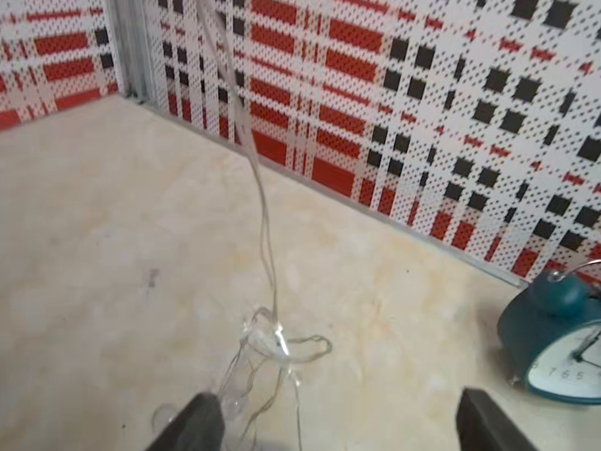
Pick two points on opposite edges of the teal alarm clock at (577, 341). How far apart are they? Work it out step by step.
Physical size ≈ 10.6 cm
Endpoints: (562, 271), (592, 404)
Size in pixels = √((592 − 562)² + (404 − 271)²) = 136 px
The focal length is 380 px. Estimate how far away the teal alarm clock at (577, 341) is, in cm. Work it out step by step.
Depth = focal length × physical size ÷ size in pixels = 380 × 10.6 ÷ 136 = 29.6 cm
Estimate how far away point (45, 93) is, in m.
0.530
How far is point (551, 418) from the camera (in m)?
0.295
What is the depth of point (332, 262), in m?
0.382
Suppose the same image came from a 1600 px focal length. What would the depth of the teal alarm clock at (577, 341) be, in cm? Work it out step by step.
Depth = focal length × physical size ÷ size in pixels = 1600 × 10.6 ÷ 136 = 124.7 cm
